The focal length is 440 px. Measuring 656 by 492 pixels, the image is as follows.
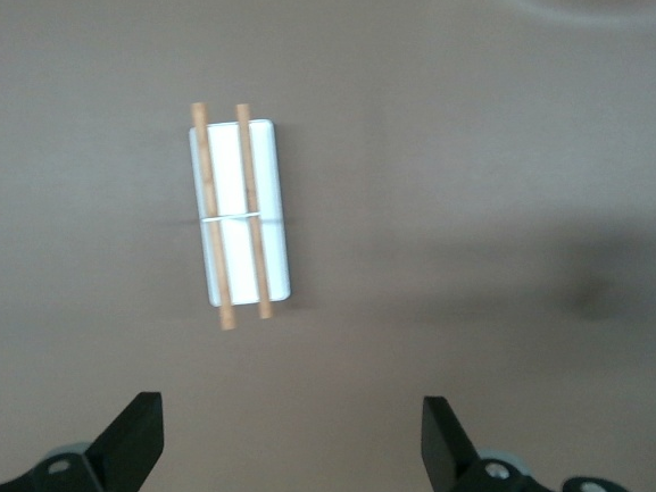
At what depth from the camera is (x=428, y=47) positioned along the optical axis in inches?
23.12

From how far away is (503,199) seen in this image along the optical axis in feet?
2.014

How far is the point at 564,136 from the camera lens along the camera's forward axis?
0.612 m

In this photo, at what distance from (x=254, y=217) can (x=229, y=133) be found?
0.458 ft

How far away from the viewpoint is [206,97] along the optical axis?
1.876 feet

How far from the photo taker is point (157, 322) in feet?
1.946

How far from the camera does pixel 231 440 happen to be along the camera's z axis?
615mm

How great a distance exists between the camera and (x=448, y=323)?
0.624 meters

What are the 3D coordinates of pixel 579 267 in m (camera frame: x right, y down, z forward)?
(0.358, 0.031, 0.630)

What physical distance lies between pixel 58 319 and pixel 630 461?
85.7cm

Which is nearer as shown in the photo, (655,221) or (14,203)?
(14,203)

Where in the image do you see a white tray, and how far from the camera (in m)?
(277,205), 0.582 m

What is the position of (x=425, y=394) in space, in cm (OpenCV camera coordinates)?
(14.0, 21.4, 63.0)

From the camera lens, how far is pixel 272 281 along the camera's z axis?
0.576 meters

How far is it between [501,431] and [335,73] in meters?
0.560

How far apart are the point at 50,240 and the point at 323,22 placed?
458 mm

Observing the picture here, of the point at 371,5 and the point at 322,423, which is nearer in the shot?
the point at 371,5

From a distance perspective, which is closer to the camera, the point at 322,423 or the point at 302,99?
the point at 302,99
